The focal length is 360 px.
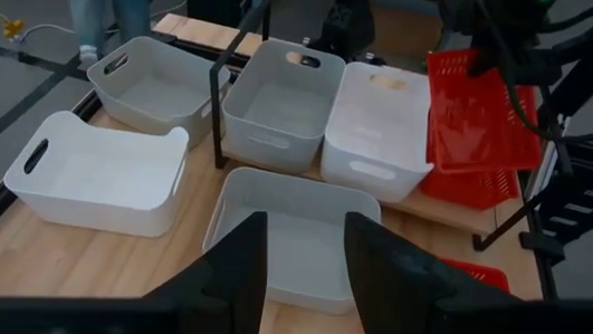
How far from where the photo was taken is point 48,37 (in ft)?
6.842

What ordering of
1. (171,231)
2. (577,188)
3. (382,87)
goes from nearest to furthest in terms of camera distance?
(171,231), (382,87), (577,188)

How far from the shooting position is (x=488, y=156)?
406mm

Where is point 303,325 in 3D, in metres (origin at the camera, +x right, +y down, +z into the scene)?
(0.008, 0.187, 0.426)

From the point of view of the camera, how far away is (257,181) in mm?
475

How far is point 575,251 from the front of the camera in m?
1.583

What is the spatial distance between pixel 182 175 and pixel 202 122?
111 millimetres

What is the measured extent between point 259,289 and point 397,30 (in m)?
2.443

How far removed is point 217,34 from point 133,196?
0.447 m

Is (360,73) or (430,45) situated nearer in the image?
(360,73)

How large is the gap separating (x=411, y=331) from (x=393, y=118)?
47.1 cm

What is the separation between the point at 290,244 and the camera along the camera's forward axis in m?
0.491

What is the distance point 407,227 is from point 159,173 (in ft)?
1.219

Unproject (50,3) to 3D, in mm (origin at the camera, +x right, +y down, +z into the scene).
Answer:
(-1640, -1089, 2314)

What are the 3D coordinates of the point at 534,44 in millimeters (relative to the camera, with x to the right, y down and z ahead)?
(250, -129, 391)

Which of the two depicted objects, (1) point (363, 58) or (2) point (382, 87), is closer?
(2) point (382, 87)

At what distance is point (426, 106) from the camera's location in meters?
0.533

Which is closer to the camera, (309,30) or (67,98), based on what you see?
(67,98)

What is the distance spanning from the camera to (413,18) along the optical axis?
2204 millimetres

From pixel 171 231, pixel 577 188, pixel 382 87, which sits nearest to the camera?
pixel 171 231

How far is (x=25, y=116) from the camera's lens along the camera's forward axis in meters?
1.659

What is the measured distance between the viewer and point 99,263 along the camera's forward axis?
0.435 metres

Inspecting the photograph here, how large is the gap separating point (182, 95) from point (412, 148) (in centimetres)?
40.9
